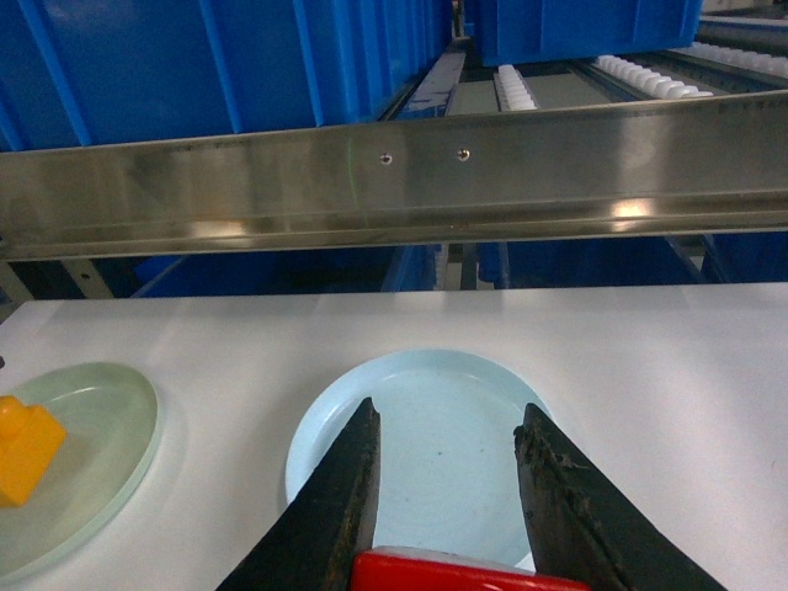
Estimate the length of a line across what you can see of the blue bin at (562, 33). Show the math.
Real span: about 33.1 cm
Opposite edges: (474, 33), (695, 33)
Span in the image = 695 - 474 = 221 px
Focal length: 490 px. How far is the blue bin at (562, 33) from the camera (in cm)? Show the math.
Depth = focal length * real span / span in the image = 490 * 33.1 / 221 = 73.4 cm
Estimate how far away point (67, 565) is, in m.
0.32
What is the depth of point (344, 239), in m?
0.42
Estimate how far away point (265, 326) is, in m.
0.48
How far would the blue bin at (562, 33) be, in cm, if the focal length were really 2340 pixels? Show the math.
Depth = focal length * real span / span in the image = 2340 * 33.1 / 221 = 350.5 cm
